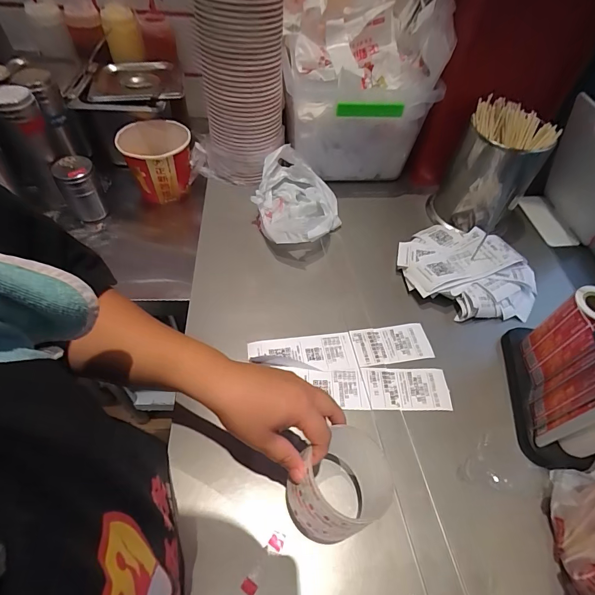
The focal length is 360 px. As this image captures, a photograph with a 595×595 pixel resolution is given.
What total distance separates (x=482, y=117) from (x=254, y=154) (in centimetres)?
37.6

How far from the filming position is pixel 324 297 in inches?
23.13

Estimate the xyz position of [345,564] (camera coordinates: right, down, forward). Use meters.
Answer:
(0.047, 0.260, 0.355)

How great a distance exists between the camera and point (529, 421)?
1.424ft

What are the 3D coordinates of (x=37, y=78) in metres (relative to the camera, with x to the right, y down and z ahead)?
(-0.430, -0.364, 0.604)

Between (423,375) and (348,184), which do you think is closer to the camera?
(423,375)

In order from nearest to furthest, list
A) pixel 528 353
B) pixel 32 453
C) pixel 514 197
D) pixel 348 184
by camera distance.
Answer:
pixel 32 453 < pixel 528 353 < pixel 514 197 < pixel 348 184

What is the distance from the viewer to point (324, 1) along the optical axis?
603 mm

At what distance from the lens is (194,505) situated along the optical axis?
0.372 m

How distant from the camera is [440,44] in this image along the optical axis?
0.550 metres

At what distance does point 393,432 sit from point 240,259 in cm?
34.3

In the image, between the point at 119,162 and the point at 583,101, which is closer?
the point at 583,101

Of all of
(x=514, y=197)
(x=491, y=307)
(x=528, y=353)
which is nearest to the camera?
(x=528, y=353)

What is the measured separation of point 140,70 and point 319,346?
68.0cm

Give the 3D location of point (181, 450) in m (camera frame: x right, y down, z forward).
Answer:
(-0.128, 0.169, 0.404)

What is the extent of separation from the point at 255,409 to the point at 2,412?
16.9 cm

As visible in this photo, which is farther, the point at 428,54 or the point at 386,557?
the point at 428,54

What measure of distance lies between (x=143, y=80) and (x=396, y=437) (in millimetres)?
794

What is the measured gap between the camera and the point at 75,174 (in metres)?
0.617

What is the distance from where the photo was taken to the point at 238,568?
34.5cm

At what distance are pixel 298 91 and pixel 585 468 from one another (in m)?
0.619

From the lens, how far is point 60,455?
0.185 m

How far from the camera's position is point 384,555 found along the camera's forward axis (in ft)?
1.186
